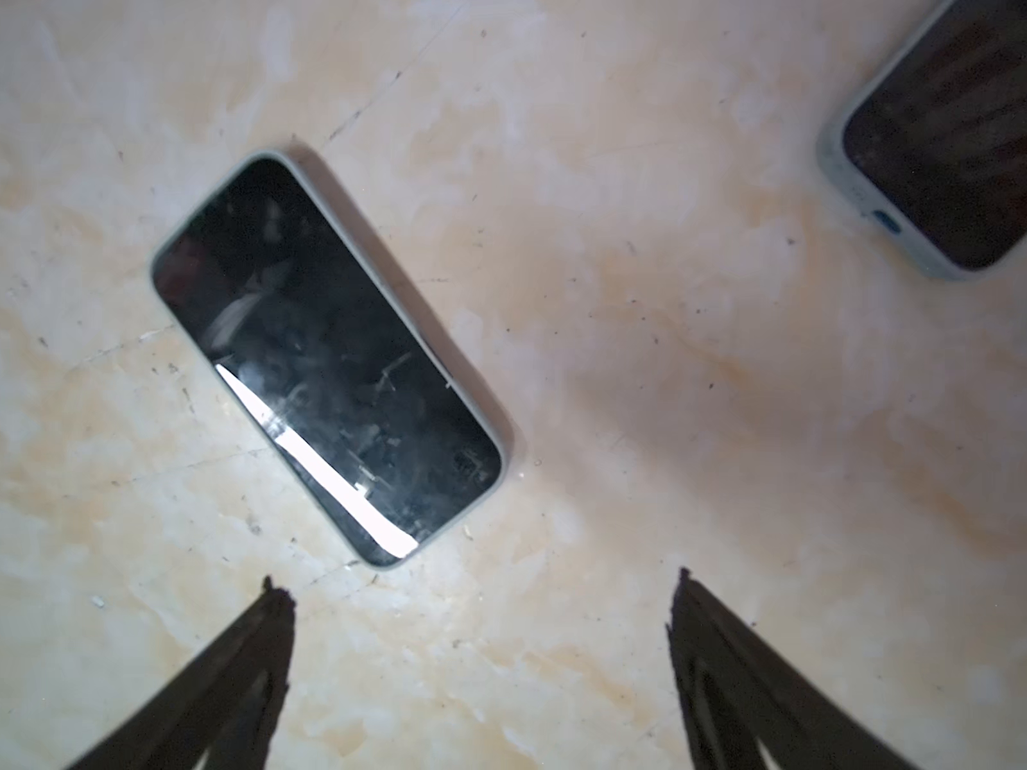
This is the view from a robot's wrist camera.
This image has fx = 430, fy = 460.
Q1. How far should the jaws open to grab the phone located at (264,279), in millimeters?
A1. roughly 74 mm

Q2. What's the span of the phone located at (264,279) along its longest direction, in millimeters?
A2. roughly 148 mm

